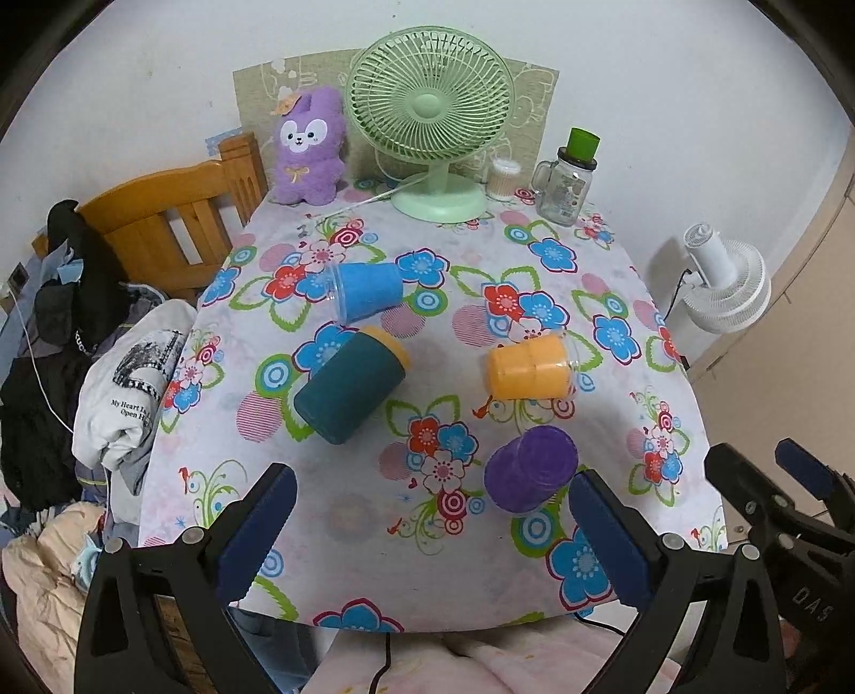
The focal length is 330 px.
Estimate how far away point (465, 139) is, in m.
0.35
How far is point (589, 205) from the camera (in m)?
0.61
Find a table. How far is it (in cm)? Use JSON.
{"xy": [535, 235], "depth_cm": 51.0}
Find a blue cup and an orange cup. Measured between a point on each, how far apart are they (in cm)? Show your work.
Blue cup: pixel (367, 291), depth ~ 34.6 cm
Orange cup: pixel (529, 370), depth ~ 30.3 cm
Difference in the image plane ~ 18.4 cm
Depth difference = 34.6 - 30.3 = 4.3 cm
Distance = sqrt(difference in the image plane**2 + depth difference**2) = sqrt(18.4**2 + 4.3**2) = 18.9 cm
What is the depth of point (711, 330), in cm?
60.6
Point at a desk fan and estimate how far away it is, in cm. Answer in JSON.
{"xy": [428, 115], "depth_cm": 31.3}
